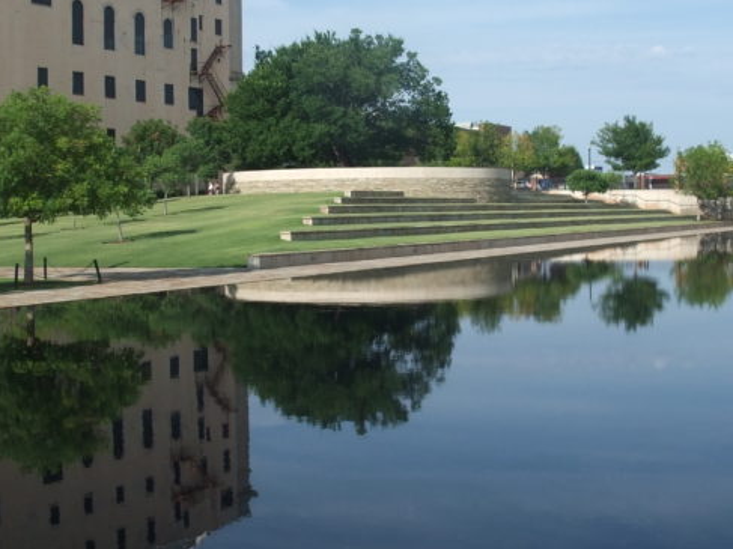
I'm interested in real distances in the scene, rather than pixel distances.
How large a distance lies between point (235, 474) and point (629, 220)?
60730 millimetres

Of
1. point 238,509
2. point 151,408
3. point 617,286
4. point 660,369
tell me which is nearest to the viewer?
point 238,509

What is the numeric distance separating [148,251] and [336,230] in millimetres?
7495

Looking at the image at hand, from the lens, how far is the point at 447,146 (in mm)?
79113

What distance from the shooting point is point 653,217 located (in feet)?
240

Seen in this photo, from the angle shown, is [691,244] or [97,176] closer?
[97,176]

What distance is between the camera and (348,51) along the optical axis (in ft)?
243

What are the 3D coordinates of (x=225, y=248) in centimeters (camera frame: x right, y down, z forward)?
(-484, -88, 3681)

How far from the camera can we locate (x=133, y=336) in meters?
16.5

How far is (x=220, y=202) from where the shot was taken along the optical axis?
56.5 metres

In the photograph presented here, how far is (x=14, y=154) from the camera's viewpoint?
86.1 ft

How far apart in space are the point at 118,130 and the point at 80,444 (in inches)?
2567

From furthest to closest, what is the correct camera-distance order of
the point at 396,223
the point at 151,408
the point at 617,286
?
the point at 396,223 → the point at 617,286 → the point at 151,408

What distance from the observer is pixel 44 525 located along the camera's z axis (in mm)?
6792

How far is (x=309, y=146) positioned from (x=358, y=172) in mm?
8577

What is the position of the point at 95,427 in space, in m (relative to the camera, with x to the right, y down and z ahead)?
(-2.43, 1.38, 9.68)

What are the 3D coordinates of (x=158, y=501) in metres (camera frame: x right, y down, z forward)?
(-1.40, 1.54, 7.29)

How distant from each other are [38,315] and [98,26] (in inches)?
2149

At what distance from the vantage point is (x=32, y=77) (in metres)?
66.3

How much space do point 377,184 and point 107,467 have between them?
51527 millimetres

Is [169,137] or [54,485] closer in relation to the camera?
[54,485]

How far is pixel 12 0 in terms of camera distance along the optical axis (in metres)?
65.0
